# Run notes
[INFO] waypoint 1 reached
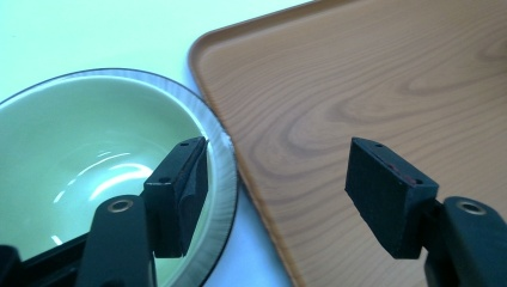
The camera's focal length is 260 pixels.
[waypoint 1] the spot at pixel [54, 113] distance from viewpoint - 15.0 cm
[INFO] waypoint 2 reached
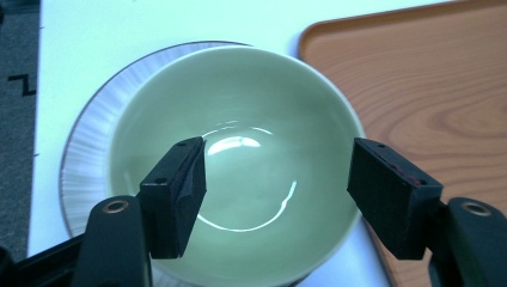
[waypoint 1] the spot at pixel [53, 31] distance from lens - 23.3 cm
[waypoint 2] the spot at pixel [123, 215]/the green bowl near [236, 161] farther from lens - The green bowl near [236, 161]
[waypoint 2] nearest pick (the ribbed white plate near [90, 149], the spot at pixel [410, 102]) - The ribbed white plate near [90, 149]
